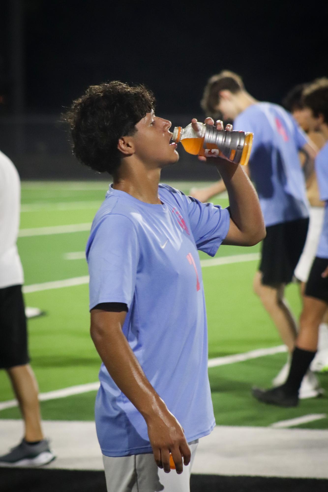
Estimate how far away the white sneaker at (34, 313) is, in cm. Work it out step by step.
Edge pixels: (25, 312), (45, 312)
Physical size parallel to the image plane ~ 24.5 cm
Apparent size = 45 - 25 = 20 px
Focal length ~ 1290 px
Distance = focal length * physical size / apparent size = 1290 * 24.5 / 20 = 1580.2 cm
